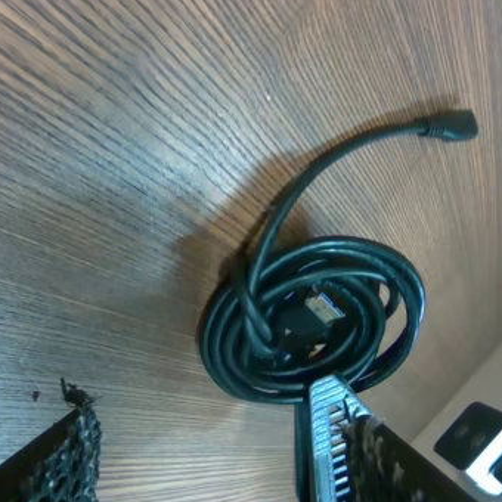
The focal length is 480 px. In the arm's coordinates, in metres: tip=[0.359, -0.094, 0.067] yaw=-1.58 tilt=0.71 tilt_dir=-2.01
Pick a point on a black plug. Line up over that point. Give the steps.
Black plug: pixel (452, 124)
Going straight down, the gripper lands at: (59, 229)
Offset right in the picture ≈ 0.205 m
Offset up in the picture ≈ -0.022 m, after correcting for the viewing angle (in raw pixels, the point is above the landing spot)
Picture right, in the arm's axes = (cos(yaw), sin(yaw)) = (cos(-1.58), sin(-1.58)) = (-0.009, -1.000)
Picture up, in the arm's axes = (-sin(yaw), cos(yaw)) = (1.000, -0.009)
Move = offset right × picture right + offset up × picture up = 0.205 × (-0.009, -1.000) + (-0.022) × (1.000, -0.009) = (-0.024, -0.205) m
New position = tip + move = (0.359, -0.094) + (-0.024, -0.205) = (0.335, -0.299) m
Distance to move = √((-0.024)² + (-0.205)²) = 0.206 m
Lined up before the move (within 0.02 m)? 0.206 ≥ 0.02, so no
